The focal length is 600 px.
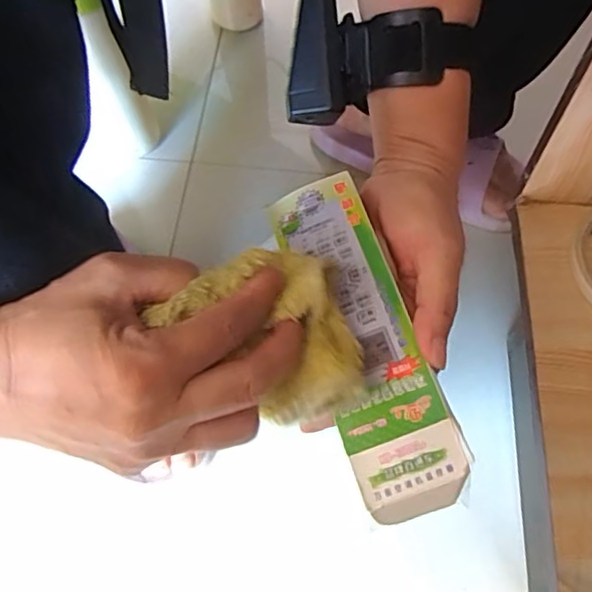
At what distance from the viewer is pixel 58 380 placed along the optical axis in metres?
0.22

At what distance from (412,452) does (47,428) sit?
14.6 centimetres

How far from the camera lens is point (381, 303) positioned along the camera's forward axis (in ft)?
0.92

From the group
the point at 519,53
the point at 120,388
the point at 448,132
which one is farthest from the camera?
the point at 519,53

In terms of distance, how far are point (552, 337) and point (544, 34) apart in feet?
0.76

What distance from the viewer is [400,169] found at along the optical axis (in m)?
0.30

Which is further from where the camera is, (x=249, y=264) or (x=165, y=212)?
(x=165, y=212)

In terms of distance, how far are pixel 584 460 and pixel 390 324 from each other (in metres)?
0.14

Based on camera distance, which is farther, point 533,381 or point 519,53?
point 519,53

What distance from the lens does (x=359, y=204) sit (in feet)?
0.99

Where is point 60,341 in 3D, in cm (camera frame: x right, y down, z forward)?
(-8.6, 1.7, 22.5)

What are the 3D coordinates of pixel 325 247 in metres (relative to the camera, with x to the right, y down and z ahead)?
(0.015, -0.024, 0.297)

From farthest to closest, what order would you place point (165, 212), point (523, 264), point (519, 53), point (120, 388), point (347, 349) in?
1. point (165, 212)
2. point (519, 53)
3. point (523, 264)
4. point (347, 349)
5. point (120, 388)

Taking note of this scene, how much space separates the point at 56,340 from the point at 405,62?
207 mm

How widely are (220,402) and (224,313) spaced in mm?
34

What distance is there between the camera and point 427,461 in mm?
250

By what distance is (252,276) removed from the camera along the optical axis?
26.2cm

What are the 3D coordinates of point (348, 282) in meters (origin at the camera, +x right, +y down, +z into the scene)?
(0.026, -0.007, 0.288)

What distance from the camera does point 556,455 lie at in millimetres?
311

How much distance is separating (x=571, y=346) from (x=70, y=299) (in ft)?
0.88

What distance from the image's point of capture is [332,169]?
605 millimetres

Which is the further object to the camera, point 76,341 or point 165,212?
point 165,212

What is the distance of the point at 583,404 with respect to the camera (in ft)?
1.05
